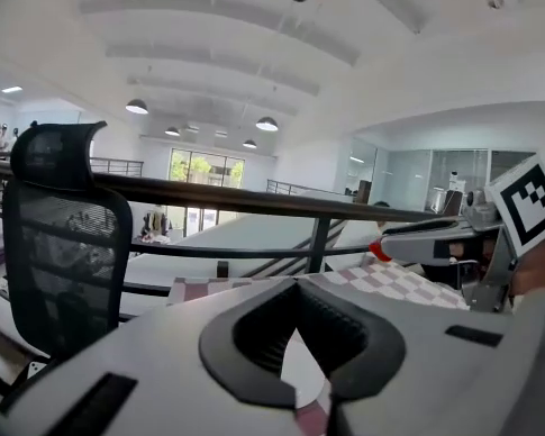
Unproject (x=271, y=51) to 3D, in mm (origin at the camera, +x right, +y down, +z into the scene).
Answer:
(-102, -2536, 1905)

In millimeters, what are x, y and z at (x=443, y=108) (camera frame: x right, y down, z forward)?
(1505, -960, 872)

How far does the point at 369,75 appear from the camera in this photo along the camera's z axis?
159.3cm

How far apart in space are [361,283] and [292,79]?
138.47 inches

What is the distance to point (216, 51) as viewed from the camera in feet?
6.565

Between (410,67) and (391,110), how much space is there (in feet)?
1.793

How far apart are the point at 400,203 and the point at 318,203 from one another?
120.18 inches

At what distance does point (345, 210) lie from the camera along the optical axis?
1.758 ft

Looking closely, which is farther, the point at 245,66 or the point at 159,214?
the point at 159,214

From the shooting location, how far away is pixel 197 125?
170.16 inches

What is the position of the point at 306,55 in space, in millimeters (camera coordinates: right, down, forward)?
(436, -2446, 1864)

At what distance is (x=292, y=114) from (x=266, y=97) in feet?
2.522

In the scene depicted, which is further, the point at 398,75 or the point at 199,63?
the point at 199,63

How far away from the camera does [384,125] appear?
1.611m

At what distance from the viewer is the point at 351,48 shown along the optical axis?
1.496 metres

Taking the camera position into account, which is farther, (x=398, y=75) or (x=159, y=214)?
(x=159, y=214)

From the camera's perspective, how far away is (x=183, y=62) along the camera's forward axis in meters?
2.217

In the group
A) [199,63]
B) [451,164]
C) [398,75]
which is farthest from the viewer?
[199,63]

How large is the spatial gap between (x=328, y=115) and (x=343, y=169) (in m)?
1.032

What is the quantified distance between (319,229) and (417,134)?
228.3 centimetres

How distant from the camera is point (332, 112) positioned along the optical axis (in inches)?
96.68

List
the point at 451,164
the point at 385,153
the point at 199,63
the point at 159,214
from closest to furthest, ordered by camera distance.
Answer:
the point at 451,164 → the point at 199,63 → the point at 385,153 → the point at 159,214

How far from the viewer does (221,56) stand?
7.037 ft
